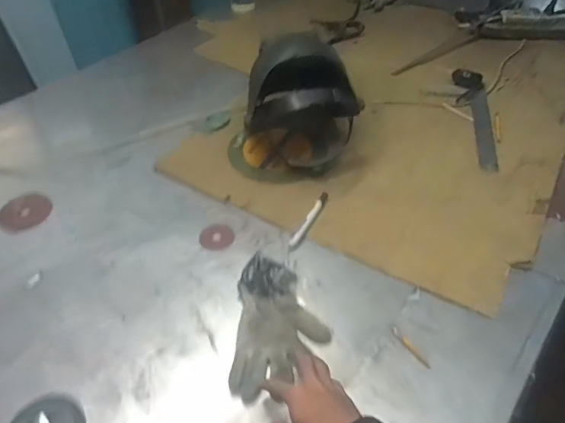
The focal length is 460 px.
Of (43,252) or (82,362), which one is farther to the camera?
(43,252)

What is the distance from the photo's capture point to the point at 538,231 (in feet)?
2.71

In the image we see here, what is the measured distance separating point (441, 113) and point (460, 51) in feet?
1.25

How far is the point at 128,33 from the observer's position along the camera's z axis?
6.311 feet

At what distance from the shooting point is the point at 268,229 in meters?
0.84

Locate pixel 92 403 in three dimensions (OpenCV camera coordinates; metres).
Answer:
(-0.255, 0.258, 0.622)

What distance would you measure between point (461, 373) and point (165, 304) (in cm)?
45.5

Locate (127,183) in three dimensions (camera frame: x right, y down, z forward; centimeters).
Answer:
(-31.2, -5.6, 93.2)

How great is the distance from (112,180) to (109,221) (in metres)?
0.11

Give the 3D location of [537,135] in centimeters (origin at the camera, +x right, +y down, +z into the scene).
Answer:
(54.7, -16.4, 99.5)

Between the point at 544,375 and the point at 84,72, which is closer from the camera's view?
the point at 84,72

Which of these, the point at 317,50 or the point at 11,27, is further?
the point at 11,27

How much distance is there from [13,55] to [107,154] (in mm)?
610

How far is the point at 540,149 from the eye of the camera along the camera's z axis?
96.2 cm

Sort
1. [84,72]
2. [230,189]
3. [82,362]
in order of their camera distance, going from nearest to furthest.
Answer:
[82,362]
[230,189]
[84,72]

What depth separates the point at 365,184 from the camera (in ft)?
3.04

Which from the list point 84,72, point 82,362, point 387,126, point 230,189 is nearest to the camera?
point 82,362

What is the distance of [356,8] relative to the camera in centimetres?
144.2

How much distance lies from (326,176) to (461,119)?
0.38 m

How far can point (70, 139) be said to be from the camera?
105.2 centimetres

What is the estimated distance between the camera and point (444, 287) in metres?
0.75

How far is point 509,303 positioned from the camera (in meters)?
0.73

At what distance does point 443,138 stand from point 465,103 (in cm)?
16.9
